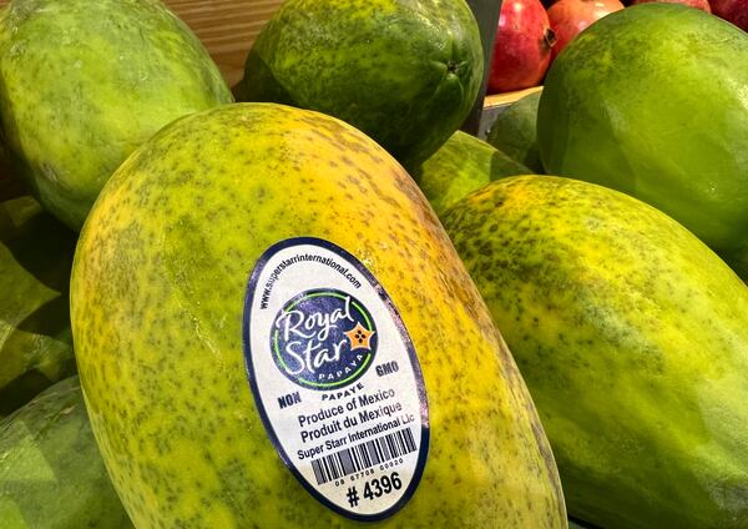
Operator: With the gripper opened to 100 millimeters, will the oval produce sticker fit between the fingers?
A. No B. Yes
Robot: B
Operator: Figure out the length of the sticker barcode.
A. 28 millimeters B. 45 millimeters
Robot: A
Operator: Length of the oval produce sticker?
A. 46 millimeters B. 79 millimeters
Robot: B
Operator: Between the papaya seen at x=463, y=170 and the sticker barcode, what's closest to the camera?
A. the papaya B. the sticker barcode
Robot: B
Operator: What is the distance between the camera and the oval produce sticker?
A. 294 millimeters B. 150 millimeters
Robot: A
